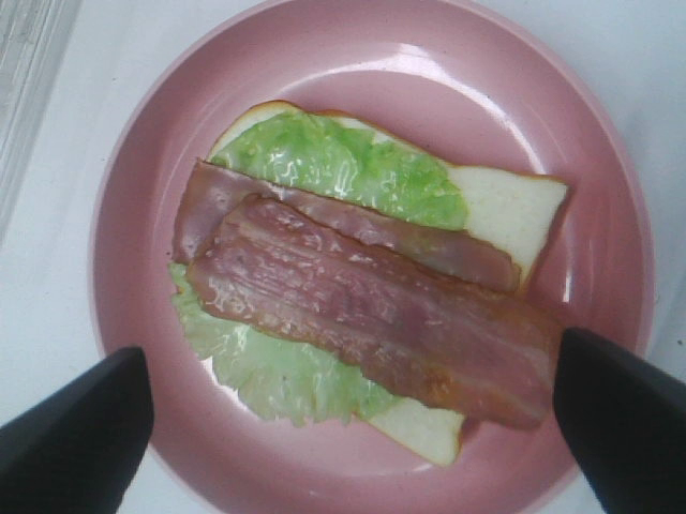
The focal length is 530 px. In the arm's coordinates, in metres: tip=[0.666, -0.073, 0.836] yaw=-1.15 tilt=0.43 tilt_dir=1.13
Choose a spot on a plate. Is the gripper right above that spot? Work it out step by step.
Plate: at (444, 74)
Spot straight below the gripper: (393, 320)
Error right in the picture ≈ 0.012 m
Error up in the picture ≈ 0.092 m
Picture right, in the arm's axes = (cos(yaw), sin(yaw)) = (cos(-1.15), sin(-1.15)) = (0.408, -0.913)
Picture up, in the arm's axes = (-sin(yaw), cos(yaw)) = (0.913, 0.408)
Move = error right × picture right + error up × picture up = 0.012 × (0.408, -0.913) + 0.092 × (0.913, 0.408) = (0.089, 0.027) m
New position = tip + move = (0.666, -0.073) + (0.089, 0.027) = (0.755, -0.046) m
Length of the move = √(0.089² + 0.027²) = 0.093 m
Lined up (within 0.02 m)? 0.093 ≥ 0.02, so no
